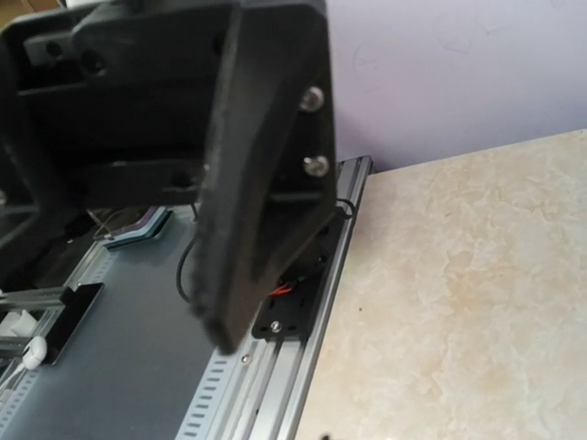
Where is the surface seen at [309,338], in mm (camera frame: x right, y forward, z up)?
(21, 469, -121)

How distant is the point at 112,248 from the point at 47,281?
2.447m

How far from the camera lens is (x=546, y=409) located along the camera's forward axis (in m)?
0.304

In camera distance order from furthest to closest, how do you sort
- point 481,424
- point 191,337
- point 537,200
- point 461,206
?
point 191,337, point 461,206, point 537,200, point 481,424

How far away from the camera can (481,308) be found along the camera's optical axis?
1.307ft

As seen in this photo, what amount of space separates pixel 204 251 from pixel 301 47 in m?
0.050

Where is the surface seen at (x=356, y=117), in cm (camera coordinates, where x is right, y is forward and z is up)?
(9.5, 64.6, 14.4)

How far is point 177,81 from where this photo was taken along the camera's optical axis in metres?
0.125

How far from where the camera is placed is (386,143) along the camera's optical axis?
65.7 centimetres

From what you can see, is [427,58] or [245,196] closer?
[245,196]

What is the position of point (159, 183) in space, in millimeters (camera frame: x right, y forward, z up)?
(-42, 150, 12)

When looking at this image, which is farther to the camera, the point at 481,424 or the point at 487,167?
the point at 487,167

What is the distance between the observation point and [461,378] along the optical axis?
0.358 m

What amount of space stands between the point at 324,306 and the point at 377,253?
0.086 metres

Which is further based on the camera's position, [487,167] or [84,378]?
[84,378]

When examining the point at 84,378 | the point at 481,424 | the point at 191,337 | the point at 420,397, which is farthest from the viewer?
the point at 84,378

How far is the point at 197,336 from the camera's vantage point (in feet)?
1.804

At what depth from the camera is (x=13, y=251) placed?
4.79 inches

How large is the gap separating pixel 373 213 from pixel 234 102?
49.9 cm

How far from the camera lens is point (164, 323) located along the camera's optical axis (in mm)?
602

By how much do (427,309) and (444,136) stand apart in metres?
0.288

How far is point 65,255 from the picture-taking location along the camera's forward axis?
3.090 meters

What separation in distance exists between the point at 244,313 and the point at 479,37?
54.1cm
